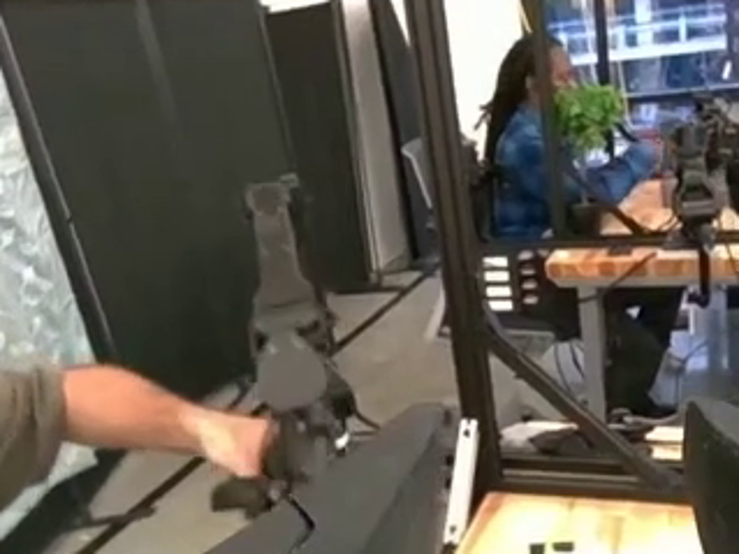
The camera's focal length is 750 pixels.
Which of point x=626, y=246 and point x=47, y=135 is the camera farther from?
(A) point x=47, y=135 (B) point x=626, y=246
(A) point x=47, y=135
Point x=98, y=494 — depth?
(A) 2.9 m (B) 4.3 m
(A) 2.9 m
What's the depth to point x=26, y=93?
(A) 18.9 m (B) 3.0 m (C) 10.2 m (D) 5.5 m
(B) 3.0 m
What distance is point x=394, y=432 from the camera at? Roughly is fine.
0.1 m
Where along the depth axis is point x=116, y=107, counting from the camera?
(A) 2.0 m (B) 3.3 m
(B) 3.3 m
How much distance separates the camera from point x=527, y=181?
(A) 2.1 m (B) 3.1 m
(A) 2.1 m
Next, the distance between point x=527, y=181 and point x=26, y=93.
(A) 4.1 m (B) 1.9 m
(B) 1.9 m
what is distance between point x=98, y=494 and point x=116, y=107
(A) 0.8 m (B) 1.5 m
(B) 1.5 m
